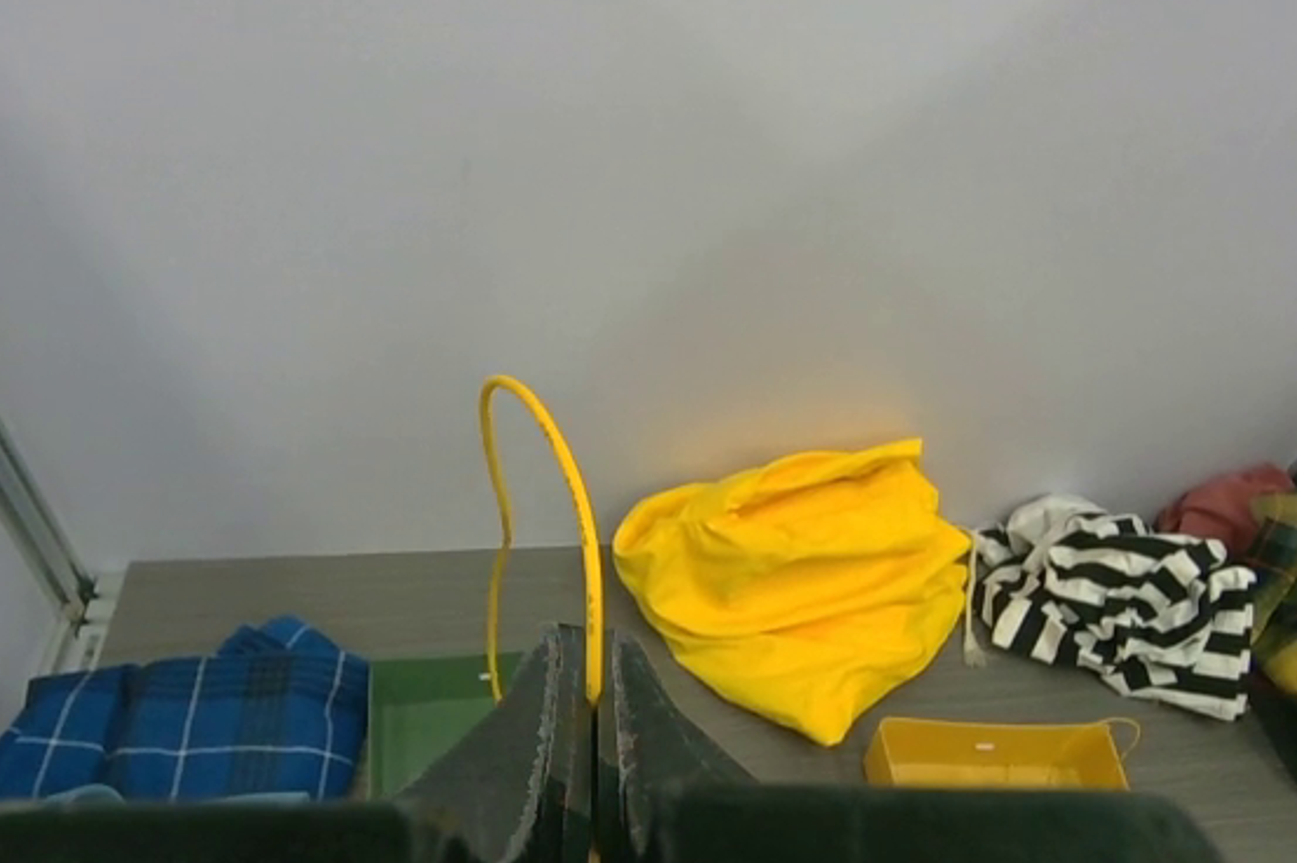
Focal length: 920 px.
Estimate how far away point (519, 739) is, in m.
0.093
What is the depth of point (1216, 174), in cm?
65.9
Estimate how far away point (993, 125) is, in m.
0.618
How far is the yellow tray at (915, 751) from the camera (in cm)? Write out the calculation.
True span ≈ 19.4 cm
Edges: (869, 752), (1119, 755)
Span in pixels = √((1119 - 869)² + (755 - 752)²) = 250 px
Depth = focal length · true span / span in pixels = 920 · 19.4 / 250 = 71.4 cm
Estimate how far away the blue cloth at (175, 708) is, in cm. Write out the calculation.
True span ≈ 24.8 cm
Edges: (24, 710), (366, 707)
Span in pixels = √((366 - 24)² + (710 - 707)²) = 342 px
Depth = focal length · true span / span in pixels = 920 · 24.8 / 342 = 66.7 cm
